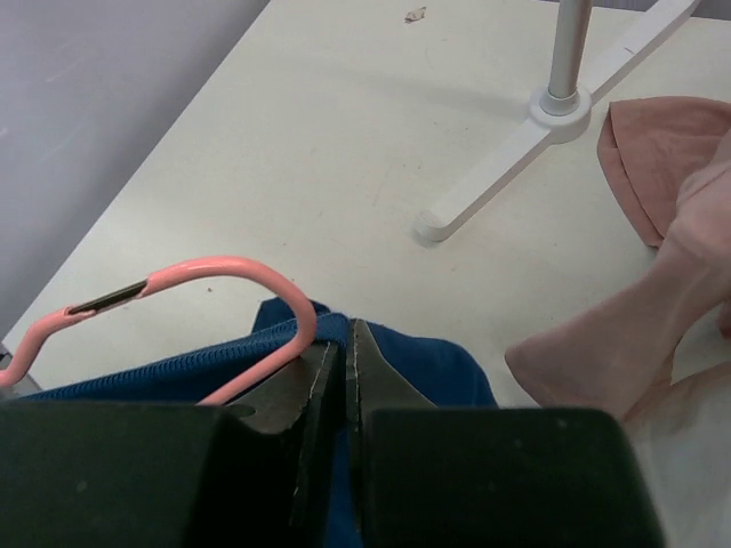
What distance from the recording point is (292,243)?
49.7 cm

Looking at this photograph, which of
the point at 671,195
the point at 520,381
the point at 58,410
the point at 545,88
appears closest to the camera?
the point at 58,410

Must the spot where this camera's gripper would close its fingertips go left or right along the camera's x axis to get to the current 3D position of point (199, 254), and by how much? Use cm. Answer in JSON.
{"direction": "left", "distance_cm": 19.4}

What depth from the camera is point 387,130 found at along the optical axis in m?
0.52

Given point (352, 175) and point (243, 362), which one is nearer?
point (243, 362)

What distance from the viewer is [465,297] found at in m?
0.41

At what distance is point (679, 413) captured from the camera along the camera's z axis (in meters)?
0.23

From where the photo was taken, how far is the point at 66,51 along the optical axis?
0.54 metres

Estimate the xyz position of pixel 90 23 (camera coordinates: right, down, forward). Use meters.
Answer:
(-0.344, -0.322, 0.553)

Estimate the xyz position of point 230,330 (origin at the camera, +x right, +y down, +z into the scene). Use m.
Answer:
(-0.145, 0.053, 0.477)

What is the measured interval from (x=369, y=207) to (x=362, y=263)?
0.07m

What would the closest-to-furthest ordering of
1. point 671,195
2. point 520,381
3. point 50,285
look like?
1. point 520,381
2. point 671,195
3. point 50,285

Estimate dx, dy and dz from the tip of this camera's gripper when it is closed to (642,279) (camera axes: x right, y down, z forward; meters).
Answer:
(0.109, -0.017, 0.015)

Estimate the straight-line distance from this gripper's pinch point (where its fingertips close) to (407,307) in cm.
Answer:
27.7

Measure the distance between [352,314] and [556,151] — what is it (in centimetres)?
25.7

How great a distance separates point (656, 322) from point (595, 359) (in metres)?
0.05

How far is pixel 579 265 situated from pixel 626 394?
0.18 meters

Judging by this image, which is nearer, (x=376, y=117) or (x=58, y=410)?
(x=58, y=410)

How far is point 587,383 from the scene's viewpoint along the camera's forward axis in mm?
234

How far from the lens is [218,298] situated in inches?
19.66

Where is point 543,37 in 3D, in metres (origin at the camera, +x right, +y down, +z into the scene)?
(0.200, -0.275, 0.499)

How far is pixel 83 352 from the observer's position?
531 mm

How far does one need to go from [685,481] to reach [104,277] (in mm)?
616

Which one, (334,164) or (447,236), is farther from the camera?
(334,164)

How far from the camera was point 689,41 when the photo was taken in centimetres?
43.7

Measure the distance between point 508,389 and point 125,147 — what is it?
617 mm

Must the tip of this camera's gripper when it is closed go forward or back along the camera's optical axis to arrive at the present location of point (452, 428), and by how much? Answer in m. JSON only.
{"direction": "back", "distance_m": 0.116}
